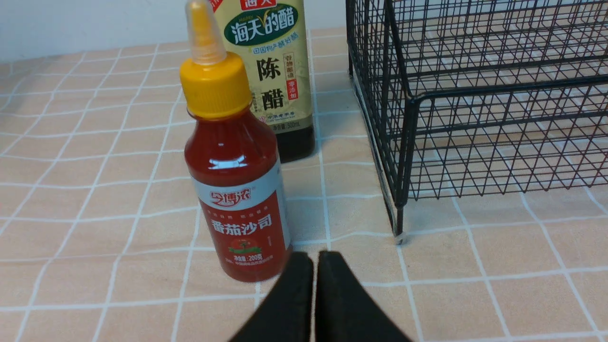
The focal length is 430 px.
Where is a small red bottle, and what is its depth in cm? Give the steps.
Position in the image: (235, 181)
Edges: (184, 155), (269, 127)
Span in the image = √((269 - 184)² + (155 - 127)²) = 89 px
True span ≈ 4.7 cm
Distance = focal length × true span / span in the image = 430 × 4.7 / 89 = 22.7 cm
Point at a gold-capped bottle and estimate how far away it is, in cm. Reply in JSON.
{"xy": [276, 71], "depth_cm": 30.8}
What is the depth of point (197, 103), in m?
0.201
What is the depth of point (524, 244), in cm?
28.5
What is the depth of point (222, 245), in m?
0.258
